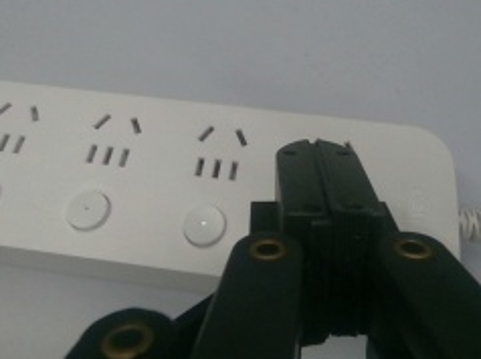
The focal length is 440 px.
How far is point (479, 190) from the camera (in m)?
0.194
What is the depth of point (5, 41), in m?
0.234
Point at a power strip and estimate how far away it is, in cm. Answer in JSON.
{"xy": [73, 180], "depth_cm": 16.1}
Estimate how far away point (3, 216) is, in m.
0.155
